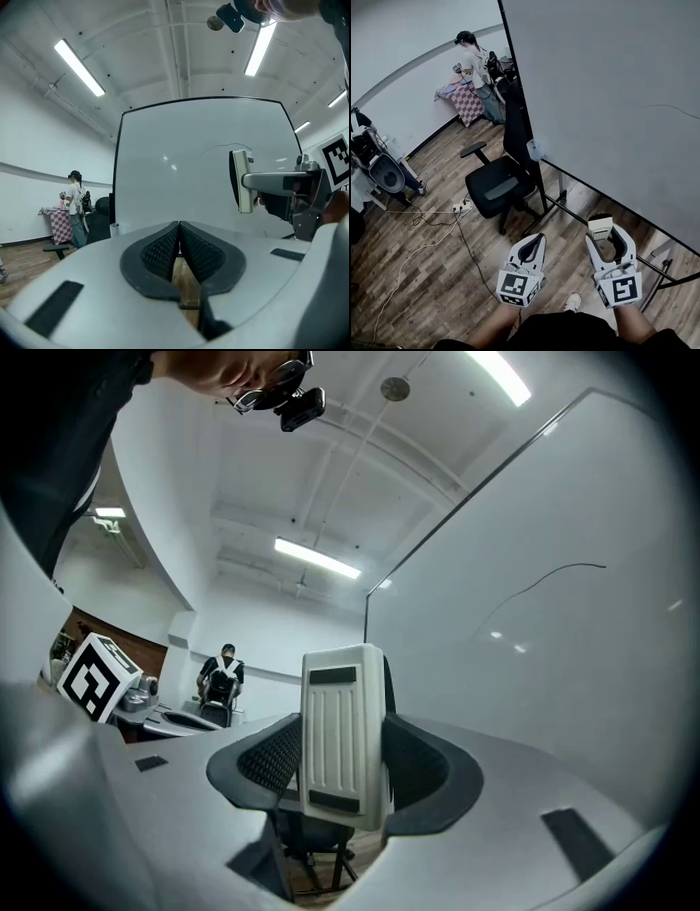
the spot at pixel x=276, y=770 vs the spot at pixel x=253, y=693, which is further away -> spot at pixel x=253, y=693
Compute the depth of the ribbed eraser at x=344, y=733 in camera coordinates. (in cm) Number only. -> 9.0
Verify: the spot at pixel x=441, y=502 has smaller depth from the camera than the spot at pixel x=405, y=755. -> no
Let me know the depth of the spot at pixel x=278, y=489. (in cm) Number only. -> 181.0
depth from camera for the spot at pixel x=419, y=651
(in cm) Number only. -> 51.6
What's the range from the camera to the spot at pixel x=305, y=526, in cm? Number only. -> 234.9
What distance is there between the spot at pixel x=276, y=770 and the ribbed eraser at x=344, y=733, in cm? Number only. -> 4.4
